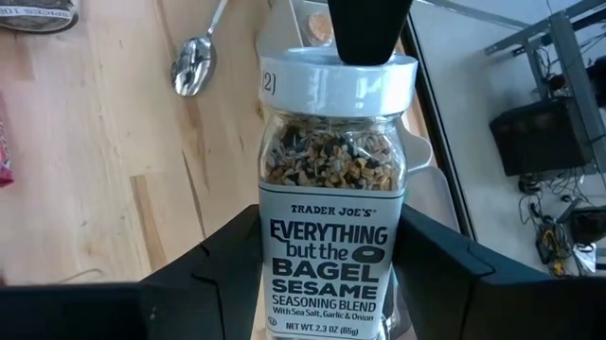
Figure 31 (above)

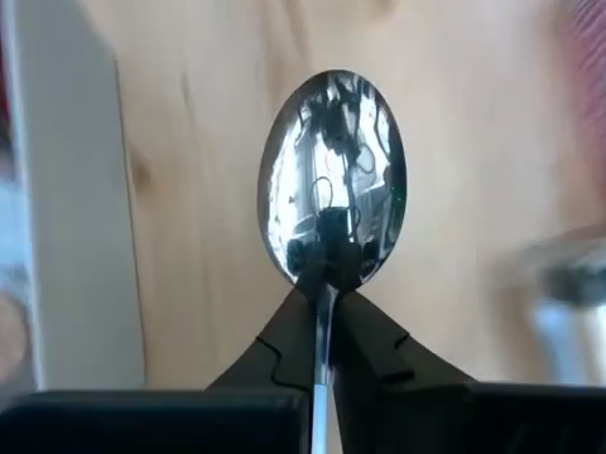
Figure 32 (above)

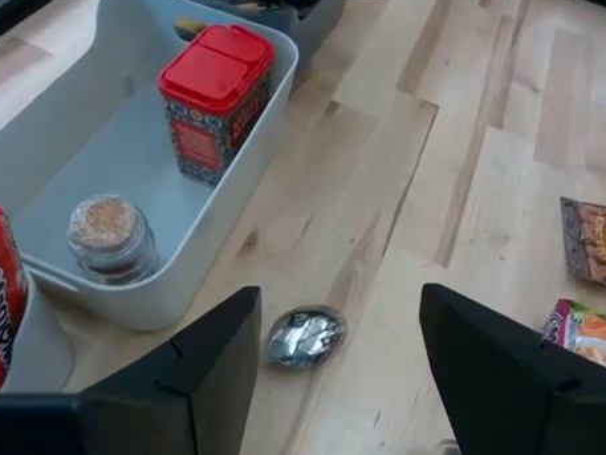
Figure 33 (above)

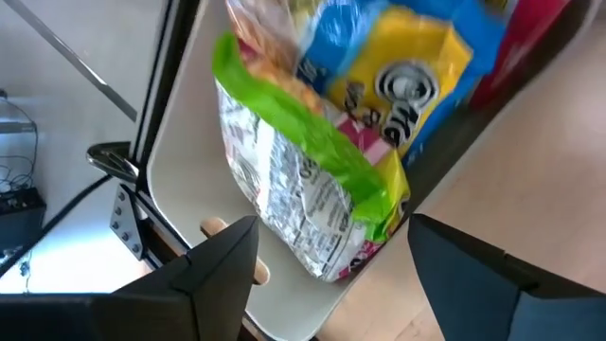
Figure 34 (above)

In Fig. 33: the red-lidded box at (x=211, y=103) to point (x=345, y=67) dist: 0.2 m.
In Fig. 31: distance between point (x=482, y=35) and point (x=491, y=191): 1.4 m.
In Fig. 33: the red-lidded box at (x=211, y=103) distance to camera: 0.2 m.
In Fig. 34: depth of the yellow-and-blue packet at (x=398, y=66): 0.1 m.
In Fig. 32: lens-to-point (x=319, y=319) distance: 0.1 m.
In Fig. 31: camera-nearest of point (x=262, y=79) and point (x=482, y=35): Point (x=262, y=79).
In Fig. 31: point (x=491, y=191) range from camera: 2.3 m.
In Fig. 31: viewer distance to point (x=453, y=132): 2.1 m.
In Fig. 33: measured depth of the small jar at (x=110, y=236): 0.2 m.
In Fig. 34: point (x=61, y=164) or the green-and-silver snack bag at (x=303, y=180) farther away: Point (x=61, y=164).
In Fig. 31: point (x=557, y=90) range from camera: 2.4 m.
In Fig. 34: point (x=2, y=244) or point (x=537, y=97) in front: Point (x=537, y=97).
